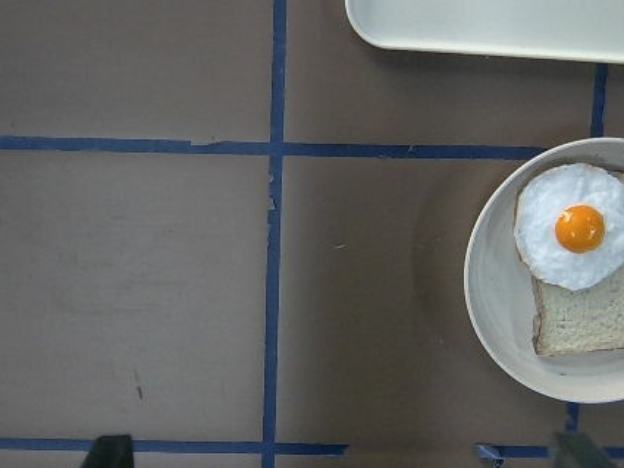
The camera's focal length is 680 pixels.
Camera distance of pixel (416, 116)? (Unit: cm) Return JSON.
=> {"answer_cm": 51.2}
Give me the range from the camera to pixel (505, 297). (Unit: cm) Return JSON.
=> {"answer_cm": 53.2}
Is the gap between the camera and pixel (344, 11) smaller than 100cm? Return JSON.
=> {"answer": true}
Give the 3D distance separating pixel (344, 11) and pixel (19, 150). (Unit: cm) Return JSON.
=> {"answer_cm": 26.4}
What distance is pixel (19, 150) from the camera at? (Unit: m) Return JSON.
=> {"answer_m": 0.501}
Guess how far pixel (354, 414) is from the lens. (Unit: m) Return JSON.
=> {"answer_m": 0.549}
